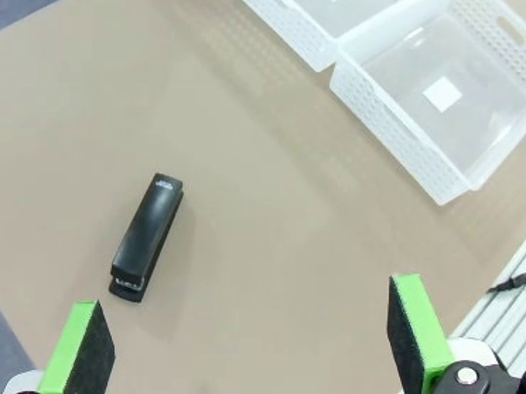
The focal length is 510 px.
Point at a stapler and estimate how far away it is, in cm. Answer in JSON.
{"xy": [149, 236], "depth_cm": 44.5}
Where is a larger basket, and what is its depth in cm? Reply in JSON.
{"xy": [405, 151], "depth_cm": 53.2}
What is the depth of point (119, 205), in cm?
50.7
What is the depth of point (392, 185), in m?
0.542
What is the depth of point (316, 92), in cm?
59.0
